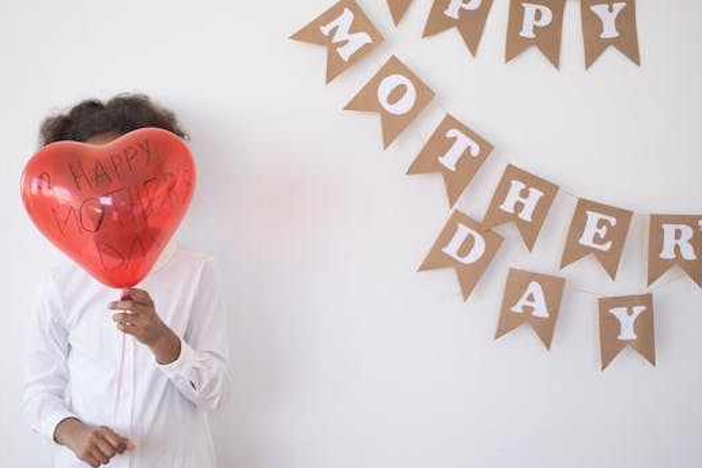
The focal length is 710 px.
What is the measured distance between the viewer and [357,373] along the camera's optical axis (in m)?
1.49

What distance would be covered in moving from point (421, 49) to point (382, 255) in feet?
1.40

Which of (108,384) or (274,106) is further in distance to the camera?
(274,106)

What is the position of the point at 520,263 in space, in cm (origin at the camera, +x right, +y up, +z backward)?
(35, -6, -151)

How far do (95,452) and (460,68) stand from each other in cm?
100

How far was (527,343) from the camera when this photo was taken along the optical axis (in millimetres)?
1527

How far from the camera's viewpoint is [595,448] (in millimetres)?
1559

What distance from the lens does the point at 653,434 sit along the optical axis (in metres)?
1.57

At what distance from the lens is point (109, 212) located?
3.29ft

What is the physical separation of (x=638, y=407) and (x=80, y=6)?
4.65 ft

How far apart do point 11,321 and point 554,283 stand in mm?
1099

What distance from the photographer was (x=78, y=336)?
3.99 feet

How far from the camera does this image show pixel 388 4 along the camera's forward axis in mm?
1441

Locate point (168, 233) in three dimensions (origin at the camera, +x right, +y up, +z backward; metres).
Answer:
(-0.28, 0.00, -1.09)

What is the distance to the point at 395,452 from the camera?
1.51 meters

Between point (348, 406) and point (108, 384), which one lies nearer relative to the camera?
point (108, 384)

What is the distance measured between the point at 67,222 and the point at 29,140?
18.0 inches

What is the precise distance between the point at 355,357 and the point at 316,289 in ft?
0.54

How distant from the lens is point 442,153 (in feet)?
4.80

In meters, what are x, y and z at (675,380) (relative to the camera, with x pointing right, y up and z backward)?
(0.69, -0.31, -1.57)

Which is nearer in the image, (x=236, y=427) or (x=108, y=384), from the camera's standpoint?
(x=108, y=384)
